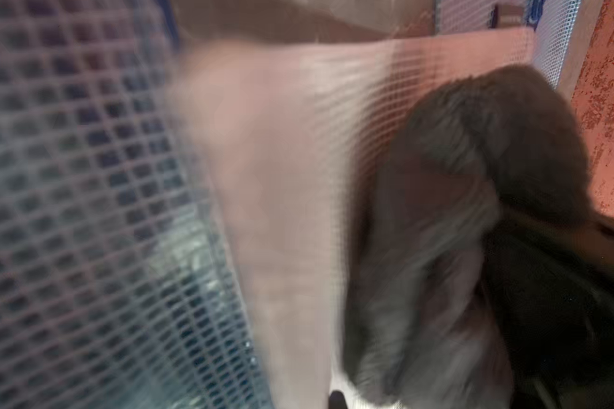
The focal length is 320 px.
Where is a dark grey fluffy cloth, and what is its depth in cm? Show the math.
Position in the image: (488, 149)
Edge pixels: (406, 405), (530, 67)
Span in the image = sqrt((530 - 406)^2 + (405 - 67)^2) = 360 px
Physical span: about 11.3 cm
Distance = focal length * physical span / span in the image = 320 * 11.3 / 360 = 10.0 cm
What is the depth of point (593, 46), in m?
0.47
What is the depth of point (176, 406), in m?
0.07
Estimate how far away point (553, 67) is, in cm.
27.5
